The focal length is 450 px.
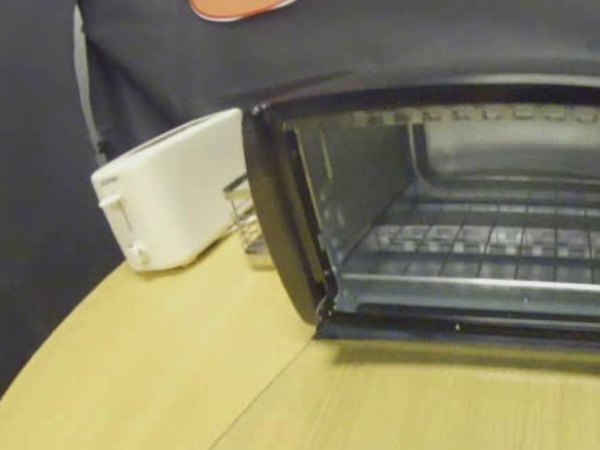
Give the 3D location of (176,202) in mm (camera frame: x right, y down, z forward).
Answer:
(-151, -37, 516)

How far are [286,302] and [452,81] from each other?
0.266 meters

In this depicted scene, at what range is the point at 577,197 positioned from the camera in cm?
37.4

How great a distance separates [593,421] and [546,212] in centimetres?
23.5

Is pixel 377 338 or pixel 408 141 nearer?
pixel 377 338

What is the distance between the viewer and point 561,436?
0.184 metres

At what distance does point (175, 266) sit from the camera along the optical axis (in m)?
0.537

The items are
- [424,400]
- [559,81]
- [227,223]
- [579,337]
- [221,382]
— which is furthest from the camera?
[227,223]

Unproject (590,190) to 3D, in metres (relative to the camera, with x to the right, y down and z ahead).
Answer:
(0.278, -0.052, 0.374)

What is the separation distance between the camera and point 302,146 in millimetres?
278

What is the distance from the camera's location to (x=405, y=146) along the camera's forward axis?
0.446 m

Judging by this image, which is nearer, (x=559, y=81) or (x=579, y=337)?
(x=559, y=81)

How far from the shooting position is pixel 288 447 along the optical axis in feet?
0.794

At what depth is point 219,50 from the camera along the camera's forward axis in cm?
69.6

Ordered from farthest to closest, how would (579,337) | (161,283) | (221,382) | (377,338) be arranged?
1. (161,283)
2. (221,382)
3. (377,338)
4. (579,337)

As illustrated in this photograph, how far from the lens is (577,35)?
0.467m

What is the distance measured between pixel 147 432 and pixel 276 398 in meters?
0.115

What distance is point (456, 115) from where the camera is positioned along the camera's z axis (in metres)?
0.211

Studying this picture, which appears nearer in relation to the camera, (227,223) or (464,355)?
(464,355)

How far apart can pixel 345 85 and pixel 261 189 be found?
8.6 centimetres

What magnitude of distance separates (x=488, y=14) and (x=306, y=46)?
26.3cm

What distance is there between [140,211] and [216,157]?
0.126m

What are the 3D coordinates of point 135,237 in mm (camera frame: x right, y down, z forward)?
(-213, 3, 532)
